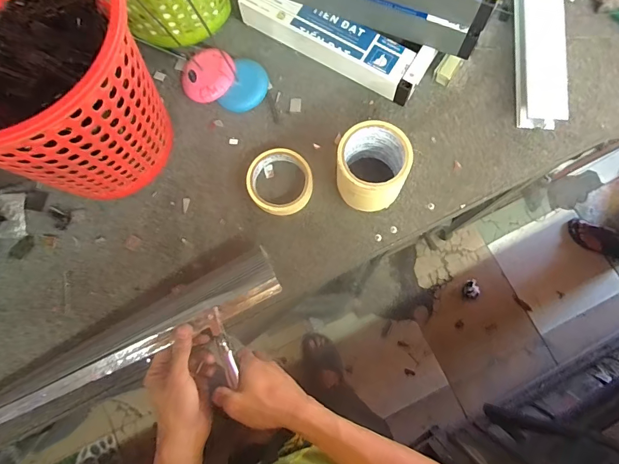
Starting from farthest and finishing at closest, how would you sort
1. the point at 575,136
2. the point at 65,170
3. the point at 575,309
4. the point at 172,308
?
the point at 575,309 > the point at 575,136 > the point at 172,308 > the point at 65,170

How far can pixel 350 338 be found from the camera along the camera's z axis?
4.769 feet

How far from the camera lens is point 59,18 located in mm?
429

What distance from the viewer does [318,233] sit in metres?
0.554

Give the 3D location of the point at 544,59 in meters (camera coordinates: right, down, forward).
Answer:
(0.350, -0.257, 0.560)

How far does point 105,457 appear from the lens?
1357 mm

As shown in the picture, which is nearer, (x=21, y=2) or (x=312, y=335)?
(x=21, y=2)

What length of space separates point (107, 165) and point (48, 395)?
28.6cm

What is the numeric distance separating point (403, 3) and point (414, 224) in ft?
0.999

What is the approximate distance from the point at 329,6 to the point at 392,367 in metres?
1.228

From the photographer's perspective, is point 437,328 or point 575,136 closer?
point 575,136

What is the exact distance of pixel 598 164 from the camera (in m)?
1.597

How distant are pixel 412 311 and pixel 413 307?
0.049ft

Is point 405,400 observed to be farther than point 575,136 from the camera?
Yes

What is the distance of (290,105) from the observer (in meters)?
0.608

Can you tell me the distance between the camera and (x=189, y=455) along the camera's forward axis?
43.4cm

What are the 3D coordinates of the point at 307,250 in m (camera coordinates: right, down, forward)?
(-0.001, 0.026, 0.552)

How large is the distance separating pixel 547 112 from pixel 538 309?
1214mm

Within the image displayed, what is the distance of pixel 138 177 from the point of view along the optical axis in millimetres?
550

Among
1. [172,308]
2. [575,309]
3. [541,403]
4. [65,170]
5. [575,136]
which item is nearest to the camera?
[65,170]

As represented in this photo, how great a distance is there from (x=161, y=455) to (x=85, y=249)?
307 millimetres

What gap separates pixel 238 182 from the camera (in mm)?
578

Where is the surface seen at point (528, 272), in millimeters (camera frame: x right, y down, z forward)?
(888, 165, 1527)
